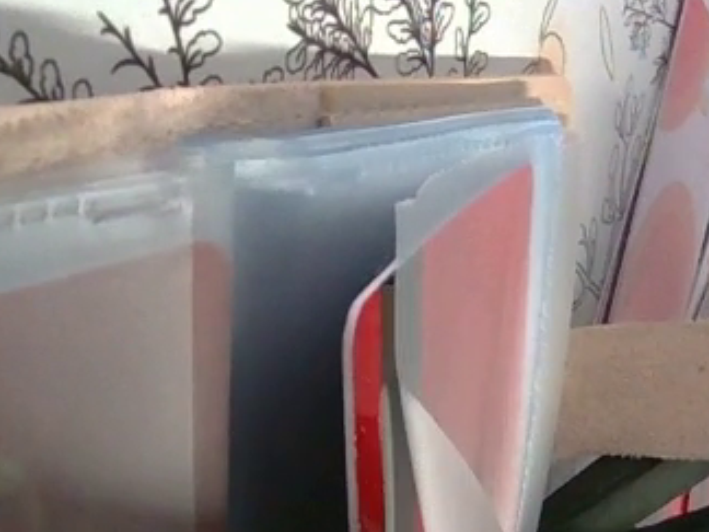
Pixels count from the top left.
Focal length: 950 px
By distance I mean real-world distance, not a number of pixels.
| pixel (491, 200)–pixel (307, 174) distance | 4.0 cm. |
| pixel (259, 517) depth | 9.5 cm. |
| Distance (pixel (259, 517), pixel (620, 303)) | 10.3 cm. |
| pixel (620, 303) vs pixel (366, 174) nearer | Pixel (366, 174). |
| Distance (pixel (156, 441), pixel (257, 88)) | 3.1 cm. |
| farther from viewpoint pixel (491, 200) vs pixel (307, 174) | Pixel (491, 200). |
| pixel (156, 441) distance from viewpoint | 8.0 cm. |
